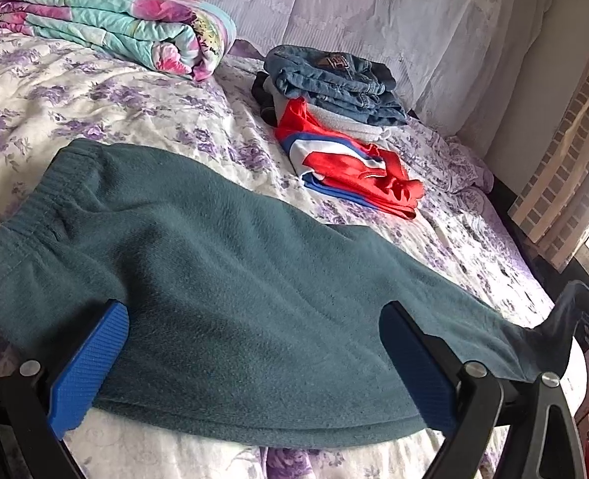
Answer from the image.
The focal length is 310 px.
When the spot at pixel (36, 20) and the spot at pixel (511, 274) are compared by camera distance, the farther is the spot at pixel (511, 274).
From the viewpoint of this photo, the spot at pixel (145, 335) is 9.7 cm away.
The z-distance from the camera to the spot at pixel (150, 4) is 31.7 cm.
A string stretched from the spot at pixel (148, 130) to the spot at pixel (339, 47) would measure 73.7 cm.
